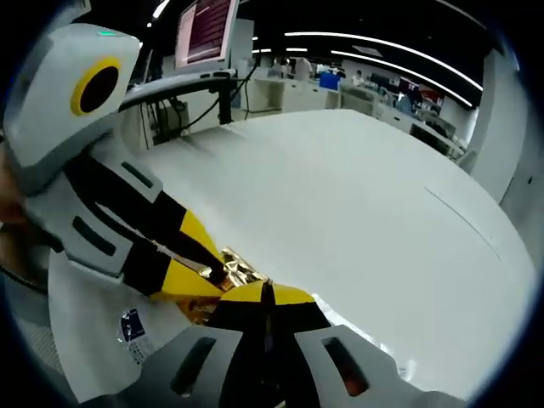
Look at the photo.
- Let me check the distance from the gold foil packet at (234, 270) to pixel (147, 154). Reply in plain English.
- The straight-line distance between the gold foil packet at (234, 270) and pixel (147, 154) is 29.9 centimeters.
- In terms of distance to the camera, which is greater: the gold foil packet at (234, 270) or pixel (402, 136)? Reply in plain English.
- Given the gold foil packet at (234, 270) and pixel (402, 136), the farther one from the lens is pixel (402, 136).
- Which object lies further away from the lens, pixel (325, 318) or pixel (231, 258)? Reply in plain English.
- Comparing how far pixel (325, 318) and pixel (231, 258) are from the camera, the farther is pixel (231, 258).
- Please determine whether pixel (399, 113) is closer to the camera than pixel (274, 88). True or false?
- true
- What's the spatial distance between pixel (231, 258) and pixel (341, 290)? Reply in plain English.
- The straight-line distance between pixel (231, 258) and pixel (341, 290) is 9.1 centimeters.
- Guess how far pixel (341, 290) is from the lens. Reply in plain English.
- From where the picture was taken, pixel (341, 290) is about 12.2 centimeters away.
